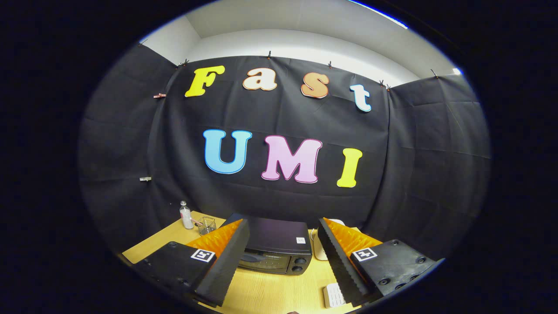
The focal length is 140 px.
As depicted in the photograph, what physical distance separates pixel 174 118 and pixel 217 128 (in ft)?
1.285

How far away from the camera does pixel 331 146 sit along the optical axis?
87.9 centimetres

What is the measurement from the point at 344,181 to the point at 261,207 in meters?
0.584

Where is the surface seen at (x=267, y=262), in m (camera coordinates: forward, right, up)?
(0.342, -0.050, -0.362)

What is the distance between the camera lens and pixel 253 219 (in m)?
0.522

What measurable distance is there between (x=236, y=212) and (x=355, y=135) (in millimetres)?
1005

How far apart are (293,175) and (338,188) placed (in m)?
0.327

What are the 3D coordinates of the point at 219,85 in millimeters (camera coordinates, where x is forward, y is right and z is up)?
(793, -449, 628)

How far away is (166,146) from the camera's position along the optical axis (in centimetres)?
77.3

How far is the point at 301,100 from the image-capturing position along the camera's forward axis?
84.4 cm

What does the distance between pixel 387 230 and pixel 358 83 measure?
4.542 ft

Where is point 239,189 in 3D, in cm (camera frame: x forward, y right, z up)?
(85.7, -27.4, -19.3)

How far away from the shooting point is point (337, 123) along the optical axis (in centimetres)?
87.4

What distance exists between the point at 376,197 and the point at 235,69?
157.1 centimetres

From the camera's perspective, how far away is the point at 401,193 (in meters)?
0.778

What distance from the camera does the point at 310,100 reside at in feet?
2.787

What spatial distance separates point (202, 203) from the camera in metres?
0.834

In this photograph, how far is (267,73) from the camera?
813mm
